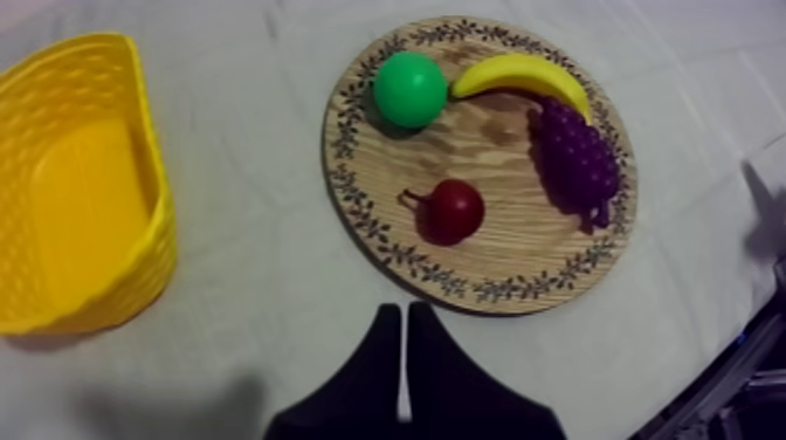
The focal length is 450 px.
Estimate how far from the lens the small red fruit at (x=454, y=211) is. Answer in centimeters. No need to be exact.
About 36 cm.
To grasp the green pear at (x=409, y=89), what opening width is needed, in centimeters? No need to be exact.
About 6 cm.
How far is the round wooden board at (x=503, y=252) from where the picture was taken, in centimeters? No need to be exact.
About 39 cm.
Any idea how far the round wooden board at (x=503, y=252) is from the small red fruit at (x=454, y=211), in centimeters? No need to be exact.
About 7 cm.
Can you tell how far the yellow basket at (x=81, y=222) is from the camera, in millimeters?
About 346 mm.
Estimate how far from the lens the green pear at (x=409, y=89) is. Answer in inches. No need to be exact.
About 15 in.
